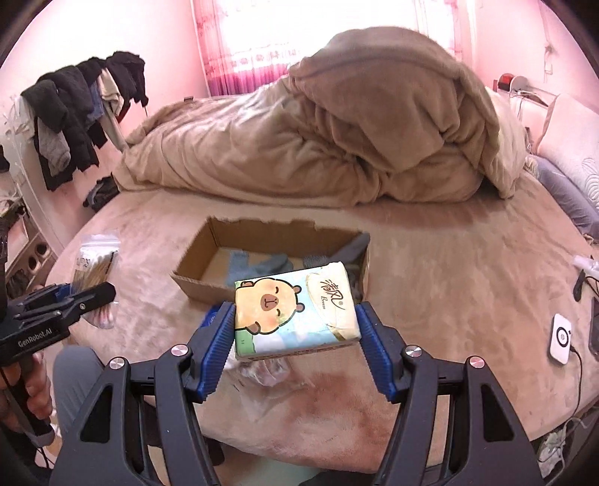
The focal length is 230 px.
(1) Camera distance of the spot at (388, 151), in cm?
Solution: 36.6 cm.
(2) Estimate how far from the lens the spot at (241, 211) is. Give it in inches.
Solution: 19.5 in.
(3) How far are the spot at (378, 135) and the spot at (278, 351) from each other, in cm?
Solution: 35.9 cm.
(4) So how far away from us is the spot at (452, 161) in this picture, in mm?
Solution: 395 mm.
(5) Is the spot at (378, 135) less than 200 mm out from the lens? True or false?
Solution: False.
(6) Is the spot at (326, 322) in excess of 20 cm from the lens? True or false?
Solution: False.
